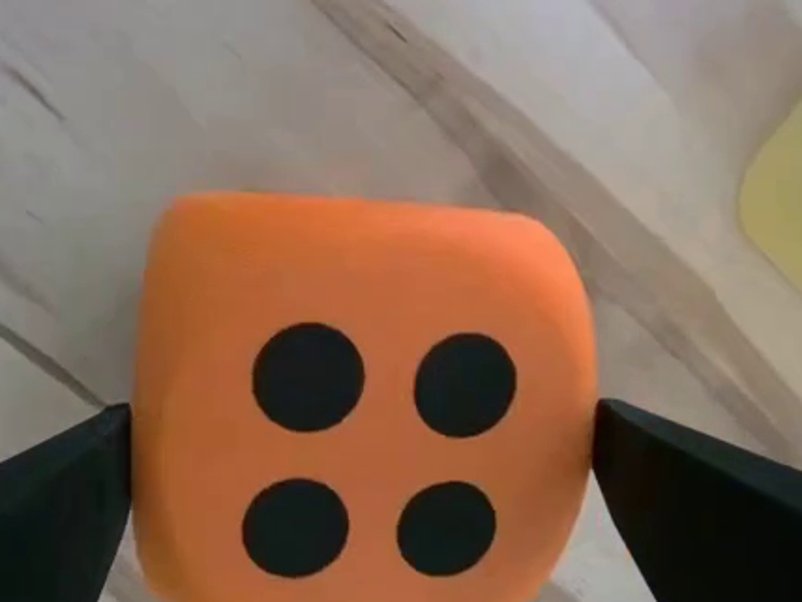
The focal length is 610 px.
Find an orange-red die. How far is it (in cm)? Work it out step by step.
Position in the image: (366, 391)
Edge pixels: (134, 412), (588, 447)
Size in pixels = √((588 - 134)² + (447 - 412)²) = 455 px
Actual size ≈ 7.8 cm
Distance = focal length · actual size / size in pixels = 610 · 7.8 / 455 = 10.5 cm
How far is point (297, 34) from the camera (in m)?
0.159
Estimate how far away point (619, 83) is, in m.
0.175
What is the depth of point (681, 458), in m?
0.084
